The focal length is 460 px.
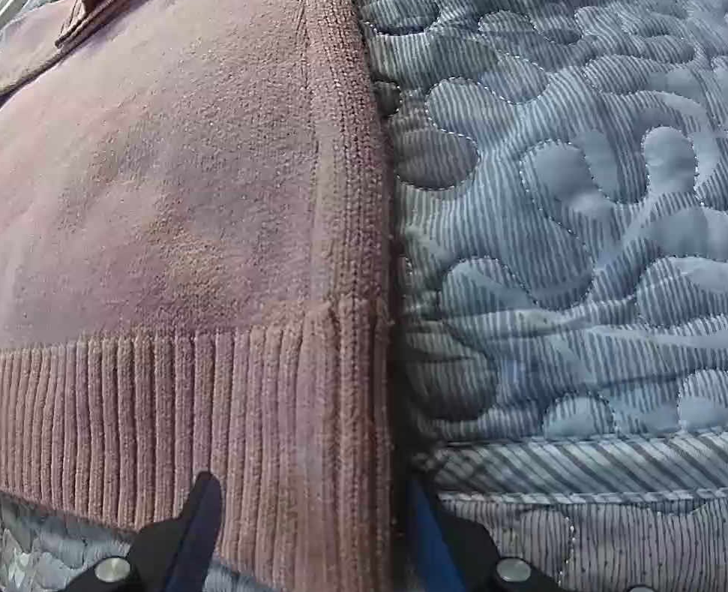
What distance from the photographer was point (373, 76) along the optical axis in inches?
5.78

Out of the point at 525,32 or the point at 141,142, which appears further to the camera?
the point at 141,142

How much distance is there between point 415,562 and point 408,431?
0.108 ft

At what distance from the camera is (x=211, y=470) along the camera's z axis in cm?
12.7

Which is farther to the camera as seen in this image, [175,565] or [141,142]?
[141,142]

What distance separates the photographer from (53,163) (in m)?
0.222

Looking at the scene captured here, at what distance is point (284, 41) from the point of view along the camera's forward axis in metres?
0.155

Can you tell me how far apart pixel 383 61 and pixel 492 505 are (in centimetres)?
14.2

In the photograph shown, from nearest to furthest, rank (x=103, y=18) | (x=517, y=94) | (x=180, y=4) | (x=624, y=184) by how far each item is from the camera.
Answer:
(x=624, y=184)
(x=517, y=94)
(x=180, y=4)
(x=103, y=18)

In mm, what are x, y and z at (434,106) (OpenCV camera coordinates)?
(23, -60, 135)

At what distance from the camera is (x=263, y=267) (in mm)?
139

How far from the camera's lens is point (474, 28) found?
0.137 metres

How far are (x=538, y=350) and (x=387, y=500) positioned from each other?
2.02 inches

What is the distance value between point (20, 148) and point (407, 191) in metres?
0.311

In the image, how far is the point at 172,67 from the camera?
192 mm

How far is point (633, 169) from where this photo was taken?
0.104m

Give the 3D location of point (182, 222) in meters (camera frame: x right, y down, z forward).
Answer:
(-0.066, -0.029, 0.159)

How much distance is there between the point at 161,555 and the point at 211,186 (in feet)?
0.408

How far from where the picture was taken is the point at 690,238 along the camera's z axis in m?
0.094

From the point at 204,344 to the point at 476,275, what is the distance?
8.6 centimetres

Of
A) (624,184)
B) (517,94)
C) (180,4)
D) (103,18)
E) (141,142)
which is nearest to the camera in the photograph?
(624,184)

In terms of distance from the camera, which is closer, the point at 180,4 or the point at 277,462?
the point at 277,462

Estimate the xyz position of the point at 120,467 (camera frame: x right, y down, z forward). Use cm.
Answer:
(-9.0, 6.2, 14.4)
